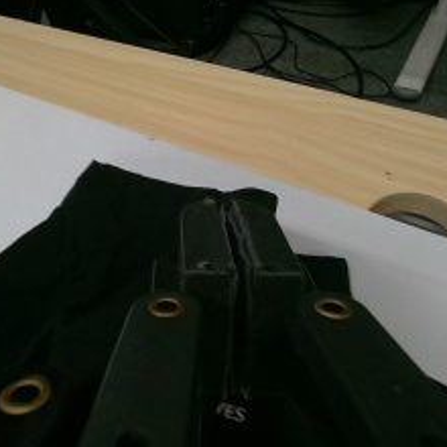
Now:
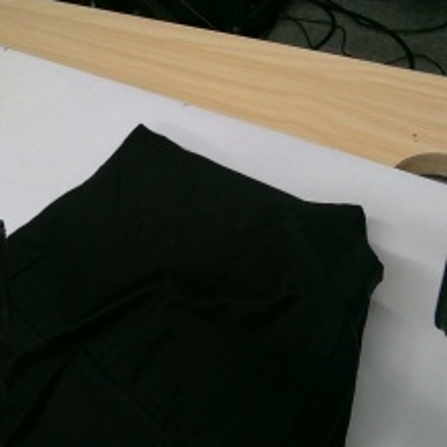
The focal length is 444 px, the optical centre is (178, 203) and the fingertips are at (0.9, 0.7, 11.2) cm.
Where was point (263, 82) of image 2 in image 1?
[230, 112]
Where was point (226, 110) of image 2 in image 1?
[193, 142]
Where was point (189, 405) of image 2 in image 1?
out of view
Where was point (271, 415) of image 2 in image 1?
out of view
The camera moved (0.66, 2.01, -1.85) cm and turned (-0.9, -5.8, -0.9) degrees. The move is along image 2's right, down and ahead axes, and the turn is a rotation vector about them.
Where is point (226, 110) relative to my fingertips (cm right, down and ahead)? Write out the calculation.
Same point in image 1: (193, 142)
Lens distortion: small
With the camera's turn undone = (193, 142) rotated by (0.9, 5.8, 0.9) degrees = (239, 135)
Parallax in y = 135 - 110 = 25 px
Pixels from centre = 135 - 203 = -68 px
Depth = (focal length * move down - pixels from centre * move ahead) / parallax = (444 * 2.01 - (-68) * (-1.85)) / 25 = (892.44 - 125.8) / 25 = 766.64 / 25 = 30.7 cm
Right of the camera = (x - centre x) * depth / focal length = (226 - 178) * 30.7 / 444 = 3.3 cm
Down from the camera = (y - centre y) * depth / focal length = (110 - 203) * 30.7 / 444 = -6.4 cm
From the fingertips = (right, down, depth) - fingertips = (3.3, -6.4, 30.7) - (0.9, 0.7, 11.2) = (2.4, -7.1, 19.5) cm
Would closing now pinch that exact spot? no
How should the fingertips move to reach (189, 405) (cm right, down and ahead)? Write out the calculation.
Same point in image 1: out of view, so can't triangulate
Estimated depth ≈ 15.3 cm
Right of the camera = (x - centre x) * depth / focal length = (189 - 178) * 15.3 / 444 = 0.4 cm
Down from the camera = (y - centre y) * depth / focal length = (405 - 203) * 15.3 / 444 = 7.0 cm
From the fingertips = (right, down, depth) - fingertips = (0.4, 7.0, 15.3) - (0.9, 0.7, 11.2) = (-0.5, 6.3, 4.1) cm
Would closing now pinch that exact spot? no
